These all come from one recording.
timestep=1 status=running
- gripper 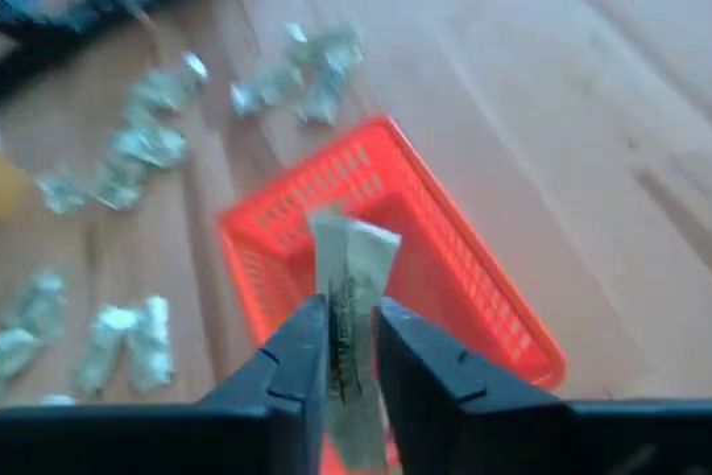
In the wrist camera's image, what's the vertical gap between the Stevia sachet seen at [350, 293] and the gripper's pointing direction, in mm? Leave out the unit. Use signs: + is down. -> -6
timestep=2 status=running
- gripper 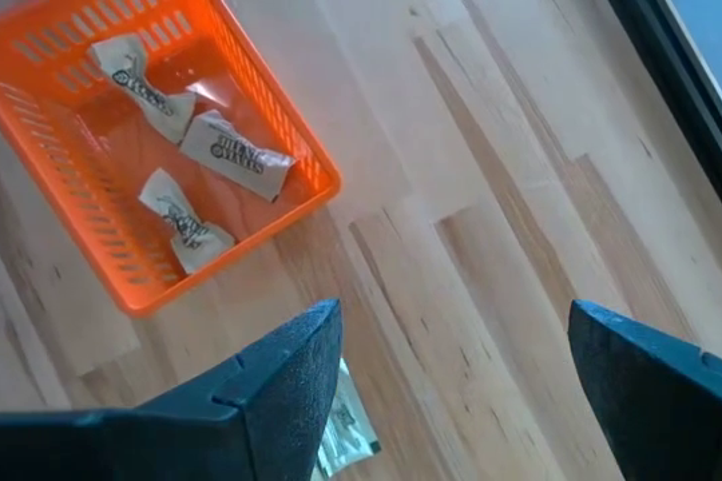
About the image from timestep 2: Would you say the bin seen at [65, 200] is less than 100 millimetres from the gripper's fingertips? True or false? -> false
